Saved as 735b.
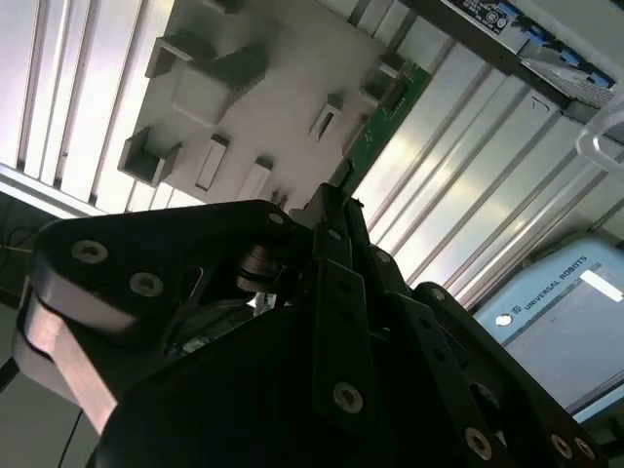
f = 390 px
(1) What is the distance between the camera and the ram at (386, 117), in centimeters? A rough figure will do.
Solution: It's 16 centimeters away.
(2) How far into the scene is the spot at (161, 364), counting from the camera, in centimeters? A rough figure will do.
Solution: 7 centimeters.
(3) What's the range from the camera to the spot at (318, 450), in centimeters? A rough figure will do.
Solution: Looks like 6 centimeters.
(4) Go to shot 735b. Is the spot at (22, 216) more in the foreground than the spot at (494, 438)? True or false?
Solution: False.
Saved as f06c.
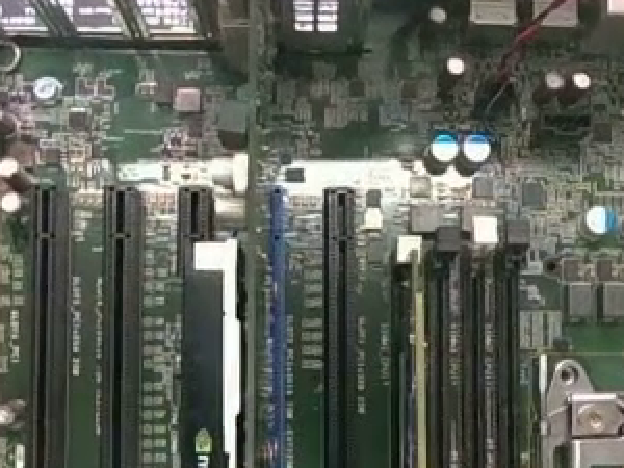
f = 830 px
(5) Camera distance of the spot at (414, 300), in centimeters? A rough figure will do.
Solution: 23 centimeters, roughly.
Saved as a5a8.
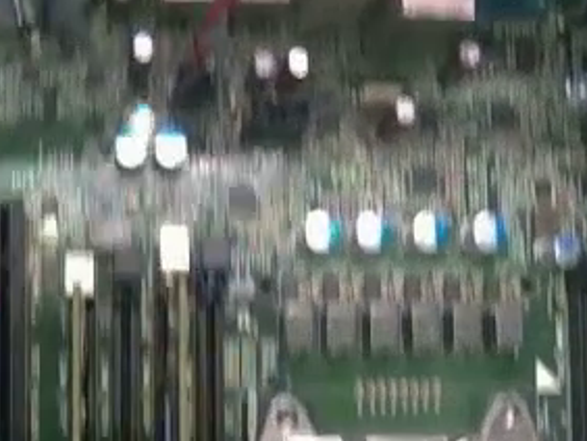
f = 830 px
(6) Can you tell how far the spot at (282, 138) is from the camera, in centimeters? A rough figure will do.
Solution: That's 21 centimeters.
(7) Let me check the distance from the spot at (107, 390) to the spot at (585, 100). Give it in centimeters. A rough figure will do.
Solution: Roughly 14 centimeters in a straight line.
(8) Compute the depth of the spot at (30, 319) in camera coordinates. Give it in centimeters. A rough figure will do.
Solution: Around 19 centimeters.
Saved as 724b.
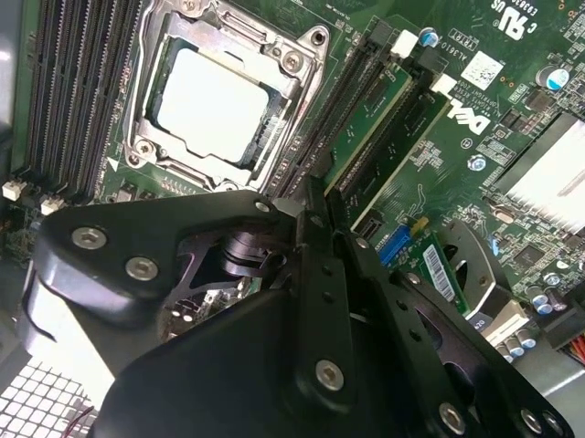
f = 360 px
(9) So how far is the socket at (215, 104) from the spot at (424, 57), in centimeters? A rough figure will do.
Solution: It comes to 9 centimeters.
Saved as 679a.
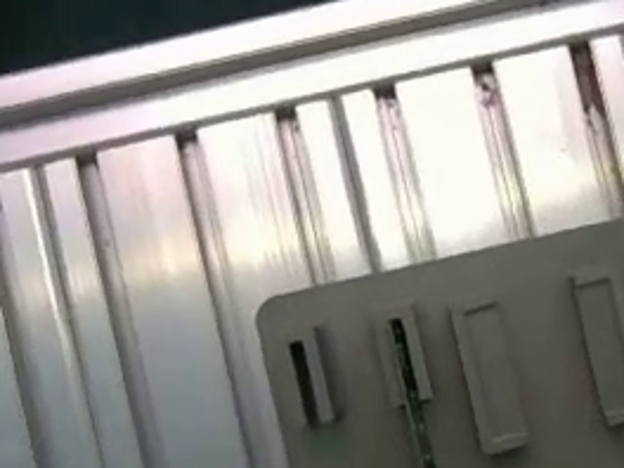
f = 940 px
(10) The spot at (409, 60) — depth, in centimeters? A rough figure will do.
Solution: I'd estimate 37 centimeters.
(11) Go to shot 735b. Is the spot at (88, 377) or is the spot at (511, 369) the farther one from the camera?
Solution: Probably the spot at (511, 369).
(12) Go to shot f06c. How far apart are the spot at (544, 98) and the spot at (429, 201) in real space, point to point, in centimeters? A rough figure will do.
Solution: 5 centimeters or so.
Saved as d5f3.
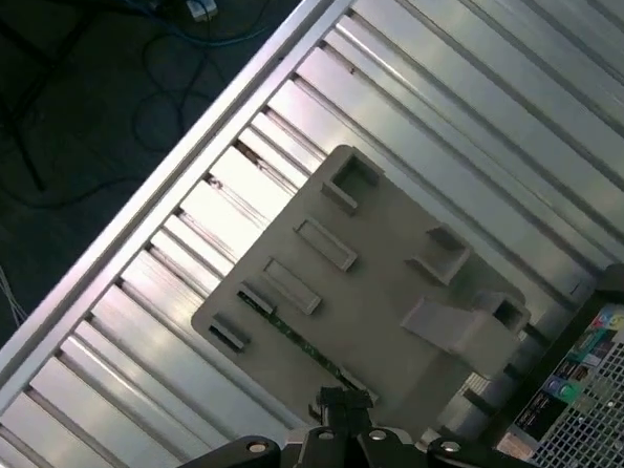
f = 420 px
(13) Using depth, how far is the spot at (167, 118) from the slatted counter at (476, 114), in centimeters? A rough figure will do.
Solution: 102 centimeters
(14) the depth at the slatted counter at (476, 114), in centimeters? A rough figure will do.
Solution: I'd estimate 38 centimeters.
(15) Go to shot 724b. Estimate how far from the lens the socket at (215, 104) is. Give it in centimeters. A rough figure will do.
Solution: Its depth is about 16 centimeters.
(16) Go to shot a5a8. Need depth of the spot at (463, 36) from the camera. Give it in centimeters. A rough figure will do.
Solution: About 22 centimeters.
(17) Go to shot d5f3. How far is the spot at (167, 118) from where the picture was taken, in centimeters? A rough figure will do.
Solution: That's 119 centimeters.
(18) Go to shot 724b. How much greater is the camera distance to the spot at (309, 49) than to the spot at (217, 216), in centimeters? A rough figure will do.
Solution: It's 5 centimeters farther away.
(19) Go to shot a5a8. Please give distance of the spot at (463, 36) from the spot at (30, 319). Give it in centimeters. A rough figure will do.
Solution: 13 centimeters
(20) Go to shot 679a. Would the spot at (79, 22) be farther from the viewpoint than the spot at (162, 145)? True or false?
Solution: True.
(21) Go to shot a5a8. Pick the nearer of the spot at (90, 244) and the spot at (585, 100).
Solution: The spot at (90, 244).
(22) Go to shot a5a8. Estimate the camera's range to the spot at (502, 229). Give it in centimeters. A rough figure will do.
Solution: About 22 centimeters from the camera.
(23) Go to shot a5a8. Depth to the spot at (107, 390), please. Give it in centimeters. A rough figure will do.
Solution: Maybe 19 centimeters.
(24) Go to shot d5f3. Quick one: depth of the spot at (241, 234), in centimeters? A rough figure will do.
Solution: About 37 centimeters from the camera.
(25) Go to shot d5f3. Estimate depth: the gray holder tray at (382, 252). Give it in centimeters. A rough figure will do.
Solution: 36 centimeters or so.
